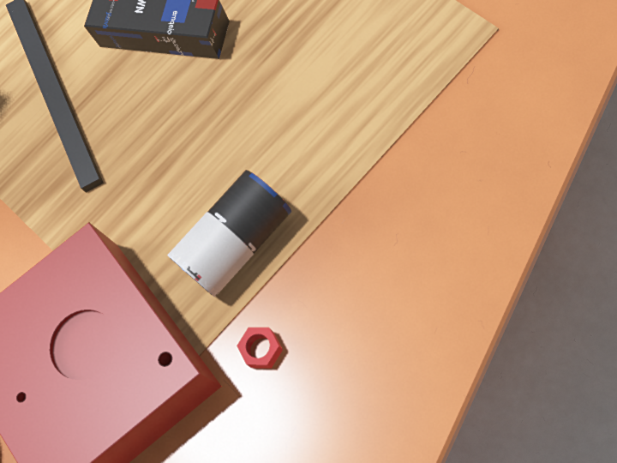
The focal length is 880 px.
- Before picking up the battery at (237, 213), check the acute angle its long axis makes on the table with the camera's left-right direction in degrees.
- 48°
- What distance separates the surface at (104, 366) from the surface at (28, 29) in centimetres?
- 23.3 cm
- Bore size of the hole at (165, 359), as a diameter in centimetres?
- 0.7 cm
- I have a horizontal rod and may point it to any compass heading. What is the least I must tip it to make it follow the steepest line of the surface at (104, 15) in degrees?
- 0°
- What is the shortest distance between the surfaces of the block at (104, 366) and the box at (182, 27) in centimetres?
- 12.1 cm
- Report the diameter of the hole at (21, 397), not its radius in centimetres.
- 0.5 cm
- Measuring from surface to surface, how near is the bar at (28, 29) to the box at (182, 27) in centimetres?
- 3.1 cm
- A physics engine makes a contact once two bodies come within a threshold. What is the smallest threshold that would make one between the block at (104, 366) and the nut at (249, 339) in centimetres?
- 1.7 cm
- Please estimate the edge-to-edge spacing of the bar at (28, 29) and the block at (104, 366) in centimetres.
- 3.9 cm
